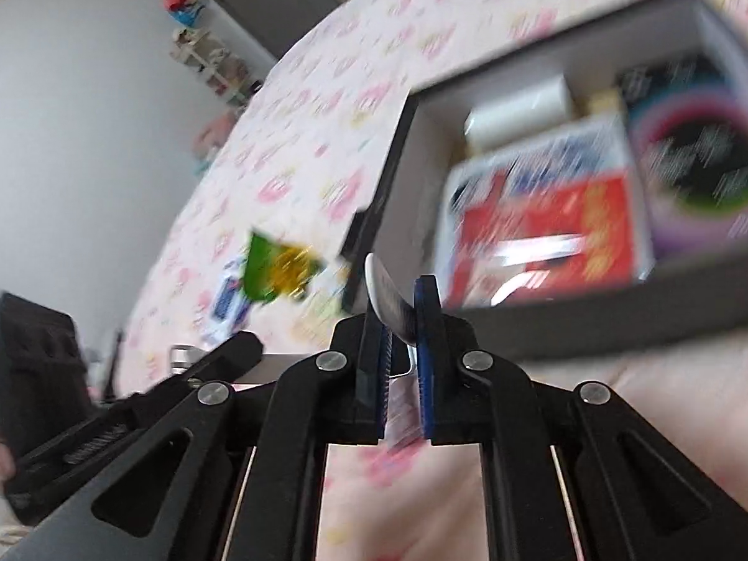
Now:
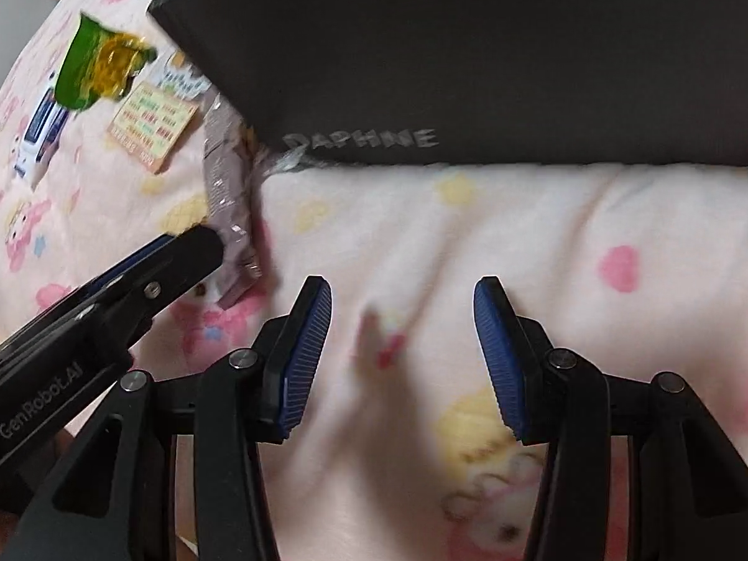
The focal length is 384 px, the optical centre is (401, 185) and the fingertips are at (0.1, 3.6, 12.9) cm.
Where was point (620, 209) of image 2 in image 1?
[630, 385]
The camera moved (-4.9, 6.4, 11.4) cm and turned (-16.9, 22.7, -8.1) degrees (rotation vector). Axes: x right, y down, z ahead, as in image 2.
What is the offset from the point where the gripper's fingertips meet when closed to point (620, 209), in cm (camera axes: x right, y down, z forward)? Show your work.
Same point in image 1: (630, 385)
Lens distortion: too large to triangulate
Depth by eye ~ 13.4 cm
Right of the camera ~ 8.7 cm
Down from the camera ~ 0.9 cm
Offset = (right, down, depth) - fingertips = (8.7, 0.9, 13.4) - (0.1, 3.6, 12.9) = (8.6, -2.7, 0.5) cm
Between the fingers? no
